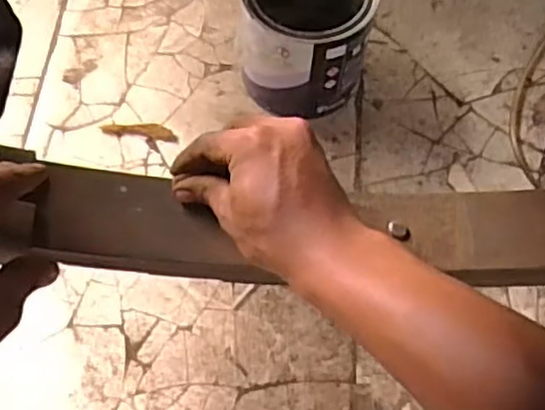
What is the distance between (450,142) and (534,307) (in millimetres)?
210

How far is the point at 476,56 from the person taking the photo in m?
0.850

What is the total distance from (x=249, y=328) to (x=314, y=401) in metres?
0.098

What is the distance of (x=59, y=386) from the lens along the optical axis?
0.679 metres

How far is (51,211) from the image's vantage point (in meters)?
0.433

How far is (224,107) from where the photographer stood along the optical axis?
822mm

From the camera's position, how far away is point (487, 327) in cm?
30.9

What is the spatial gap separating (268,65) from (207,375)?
34.0 cm

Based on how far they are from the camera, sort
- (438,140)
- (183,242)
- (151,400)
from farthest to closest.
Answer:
(438,140) > (151,400) > (183,242)

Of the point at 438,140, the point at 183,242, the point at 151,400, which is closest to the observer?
the point at 183,242

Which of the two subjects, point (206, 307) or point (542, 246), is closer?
point (542, 246)

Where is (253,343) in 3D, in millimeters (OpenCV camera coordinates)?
(-20, 144, 703)

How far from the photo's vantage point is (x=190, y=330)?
2.320 feet

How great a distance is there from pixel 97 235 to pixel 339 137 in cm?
42.4

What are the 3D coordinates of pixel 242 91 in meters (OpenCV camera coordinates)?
(-0.038, -0.143, 0.832)

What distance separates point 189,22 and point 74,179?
18.99 inches

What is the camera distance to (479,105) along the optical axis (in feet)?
2.696

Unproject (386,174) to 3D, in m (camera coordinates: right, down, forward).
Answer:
(0.133, -0.037, 0.789)

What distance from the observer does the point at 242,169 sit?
39.8cm

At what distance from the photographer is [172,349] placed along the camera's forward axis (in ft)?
2.290

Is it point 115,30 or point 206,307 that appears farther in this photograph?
point 115,30

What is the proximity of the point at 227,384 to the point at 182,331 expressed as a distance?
0.236ft

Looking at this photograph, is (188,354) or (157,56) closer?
(188,354)
